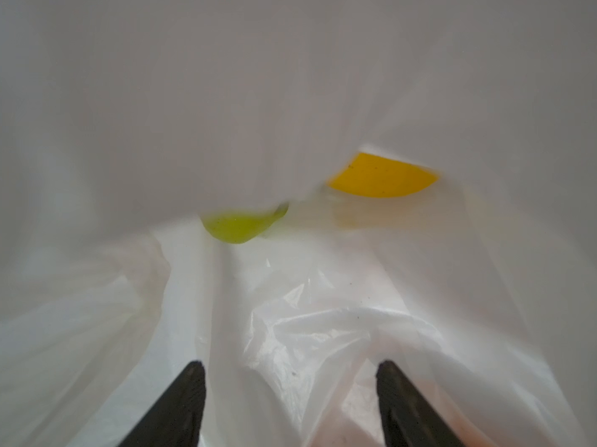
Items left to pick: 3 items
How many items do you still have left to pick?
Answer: 3 items
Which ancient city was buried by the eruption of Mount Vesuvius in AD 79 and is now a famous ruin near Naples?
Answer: Pompeii
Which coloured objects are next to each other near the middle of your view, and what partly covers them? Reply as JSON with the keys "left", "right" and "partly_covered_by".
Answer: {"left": "green object", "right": "yellow-orange object", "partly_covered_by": "white plastic"}
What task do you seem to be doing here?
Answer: Reaching into a bag
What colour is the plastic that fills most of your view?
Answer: White
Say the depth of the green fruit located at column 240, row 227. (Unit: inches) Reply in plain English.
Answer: Seen from the camera, the green fruit located at column 240, row 227 lies at a depth of 6 in.
